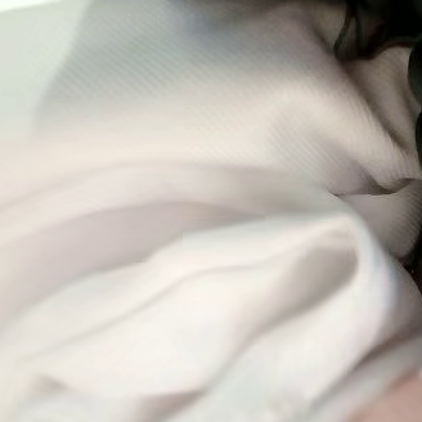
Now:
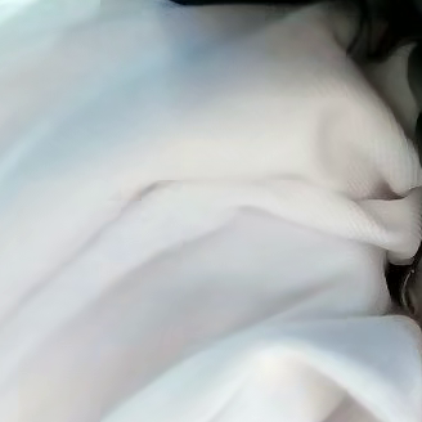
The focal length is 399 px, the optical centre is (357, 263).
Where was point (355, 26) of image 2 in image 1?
moved
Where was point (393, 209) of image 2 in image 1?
moved
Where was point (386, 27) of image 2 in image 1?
on the gripper
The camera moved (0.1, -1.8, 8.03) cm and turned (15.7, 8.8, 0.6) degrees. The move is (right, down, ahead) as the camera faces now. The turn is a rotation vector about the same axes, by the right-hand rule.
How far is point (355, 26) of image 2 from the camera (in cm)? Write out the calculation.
In image 1: it moved, so can't triangulate
Depth by eye ≈ 7.3 cm
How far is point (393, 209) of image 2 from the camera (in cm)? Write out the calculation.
In image 1: it moved, so can't triangulate
Depth by eye ≈ 7.3 cm
